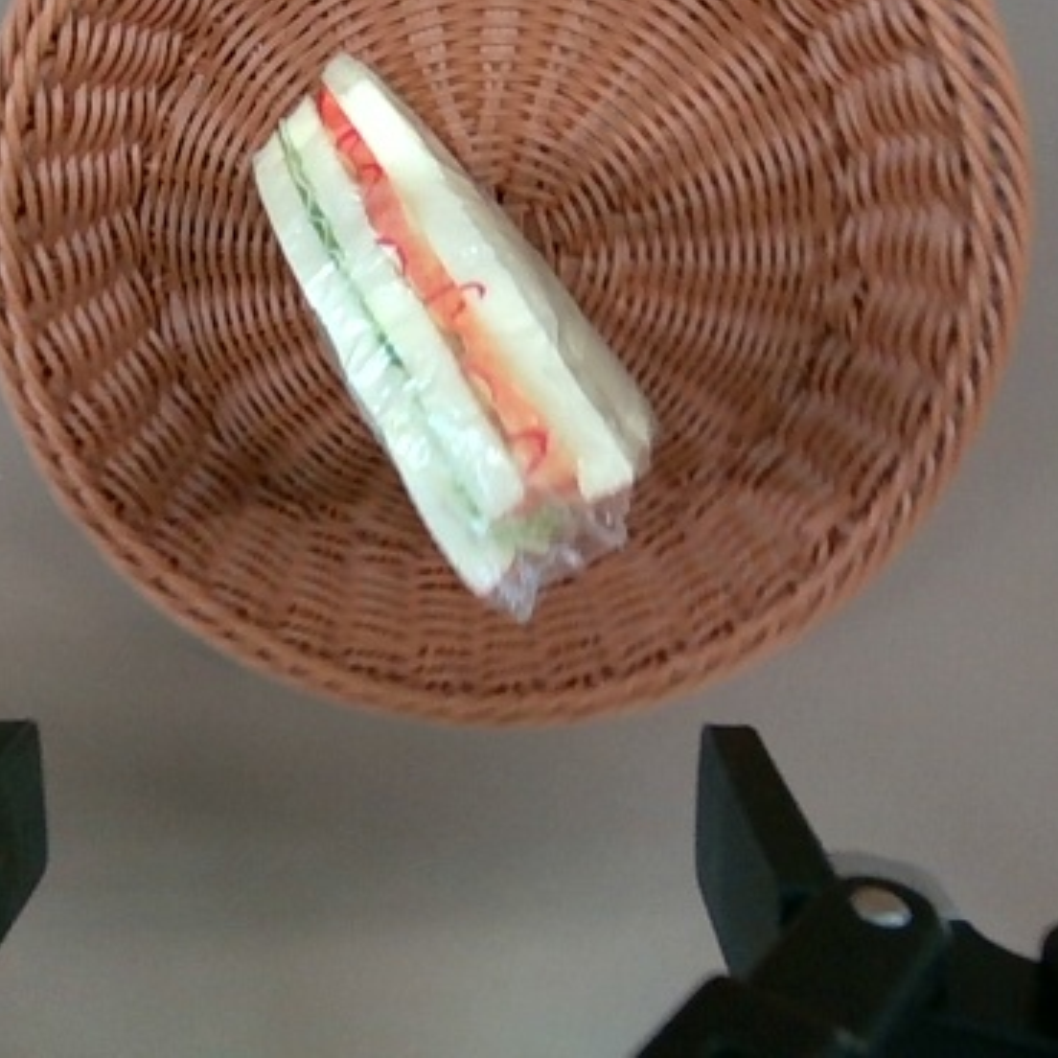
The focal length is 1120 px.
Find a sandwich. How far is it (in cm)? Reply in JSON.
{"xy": [449, 369], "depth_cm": 26.9}
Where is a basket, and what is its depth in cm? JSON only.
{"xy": [797, 110], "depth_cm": 33.0}
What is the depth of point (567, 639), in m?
0.364
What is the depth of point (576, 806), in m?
0.435
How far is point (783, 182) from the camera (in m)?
0.336
